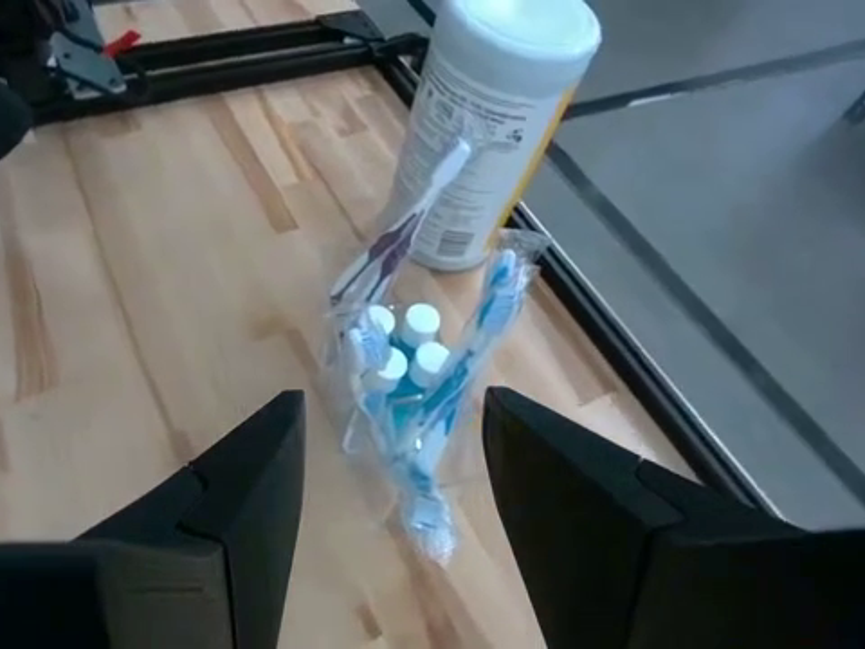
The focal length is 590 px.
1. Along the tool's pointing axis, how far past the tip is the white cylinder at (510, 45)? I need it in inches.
Close to 11.7 inches.
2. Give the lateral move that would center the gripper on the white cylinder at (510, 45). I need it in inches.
Just about 3.4 inches to the right.
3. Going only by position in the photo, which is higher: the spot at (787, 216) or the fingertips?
In the photo, the spot at (787, 216) appears higher than the fingertips.
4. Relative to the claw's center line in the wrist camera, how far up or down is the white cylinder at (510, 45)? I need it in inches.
Target offset 3.4 inches up.
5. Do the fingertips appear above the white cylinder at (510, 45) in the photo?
No.
